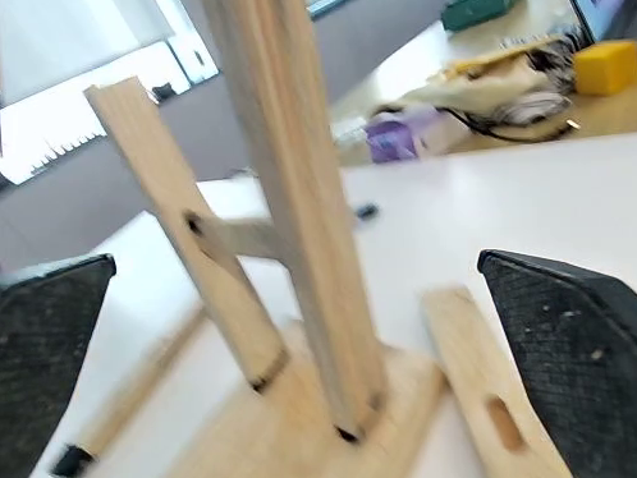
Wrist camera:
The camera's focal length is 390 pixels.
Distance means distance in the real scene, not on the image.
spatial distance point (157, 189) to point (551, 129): 45.4 cm
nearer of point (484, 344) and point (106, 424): point (484, 344)
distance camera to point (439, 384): 22.3 cm
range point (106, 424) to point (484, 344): 30.3 cm
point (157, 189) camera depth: 23.1 cm
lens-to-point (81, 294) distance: 7.9 cm
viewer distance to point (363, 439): 20.5 cm
